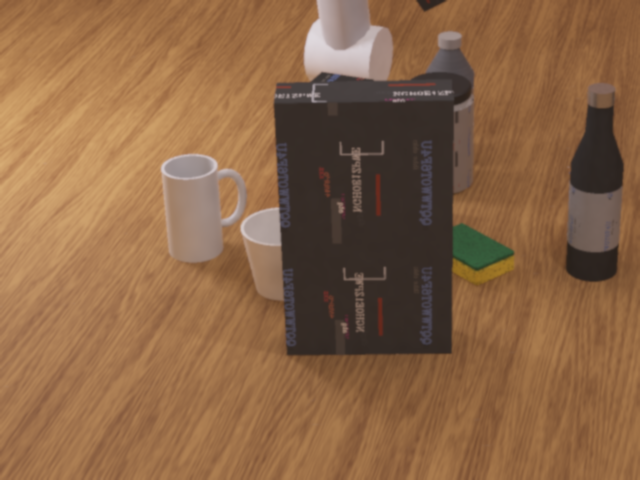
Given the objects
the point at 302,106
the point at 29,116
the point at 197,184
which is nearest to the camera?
the point at 302,106

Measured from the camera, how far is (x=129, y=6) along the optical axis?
2682 millimetres

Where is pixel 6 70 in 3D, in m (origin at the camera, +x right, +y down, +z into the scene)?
(-0.488, -0.264, 2.452)

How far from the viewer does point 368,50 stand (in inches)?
83.49

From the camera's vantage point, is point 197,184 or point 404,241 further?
point 197,184

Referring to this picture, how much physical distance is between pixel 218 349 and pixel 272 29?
3.133 feet

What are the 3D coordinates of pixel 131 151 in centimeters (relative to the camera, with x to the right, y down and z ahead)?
(-26.1, -12.2, 218.1)

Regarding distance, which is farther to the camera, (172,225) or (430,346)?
(172,225)

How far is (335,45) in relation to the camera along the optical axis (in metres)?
2.132

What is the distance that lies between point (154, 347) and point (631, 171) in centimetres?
71.3

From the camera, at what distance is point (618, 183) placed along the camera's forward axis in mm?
1779

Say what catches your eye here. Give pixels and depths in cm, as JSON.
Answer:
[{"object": "bottle", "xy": [595, 193], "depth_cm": 177.5}, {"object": "box", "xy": [366, 215], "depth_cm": 162.8}]

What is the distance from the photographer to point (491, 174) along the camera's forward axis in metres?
2.082

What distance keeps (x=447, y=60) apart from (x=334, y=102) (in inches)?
20.37

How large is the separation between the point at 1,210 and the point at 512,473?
834mm

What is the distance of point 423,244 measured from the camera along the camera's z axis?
1.643 m

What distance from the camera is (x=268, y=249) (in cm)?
177.3

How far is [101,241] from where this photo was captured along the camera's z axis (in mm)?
1957
